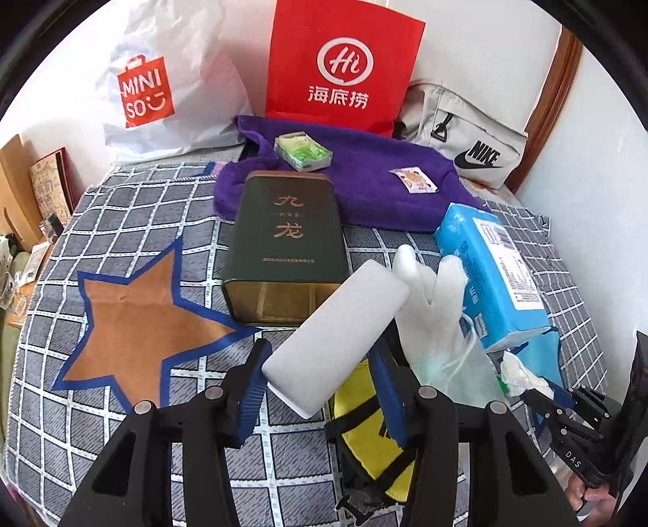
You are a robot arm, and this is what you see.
With the orange felt star as reference, camera depth of the purple towel at (364, 182): farther.
In image terms, the vertical direction the purple towel at (364, 182) must move to reach the white sponge block at (336, 336) is down.
Toward the yellow pouch at (364, 413), the white glove at (433, 308) needs a camera-frame move of 5.5 cm left, 6.3 cm down and 3.1 cm back.
The red bag at (344, 69), as compared with the orange felt star, is found further to the right in the image.
The orange felt star, compared to the dark green tin at (287, 247), appears on the left side in the image.
The dark green tin at (287, 247) is the target; the vertical direction the green packet needs to travel in the image is down.
